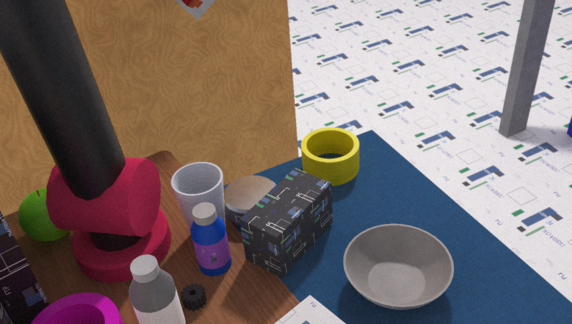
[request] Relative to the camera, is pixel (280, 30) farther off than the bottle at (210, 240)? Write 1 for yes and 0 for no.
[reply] 1
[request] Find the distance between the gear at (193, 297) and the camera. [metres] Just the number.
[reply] 0.733
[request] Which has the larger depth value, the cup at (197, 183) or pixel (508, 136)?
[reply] pixel (508, 136)
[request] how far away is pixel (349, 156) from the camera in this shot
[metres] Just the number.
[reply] 0.889
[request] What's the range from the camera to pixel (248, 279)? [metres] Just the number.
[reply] 0.774
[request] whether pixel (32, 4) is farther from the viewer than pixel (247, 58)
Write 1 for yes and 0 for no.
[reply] 0
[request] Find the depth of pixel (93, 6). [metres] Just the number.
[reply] 1.011
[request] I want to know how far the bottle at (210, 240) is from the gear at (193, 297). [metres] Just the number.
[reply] 0.074
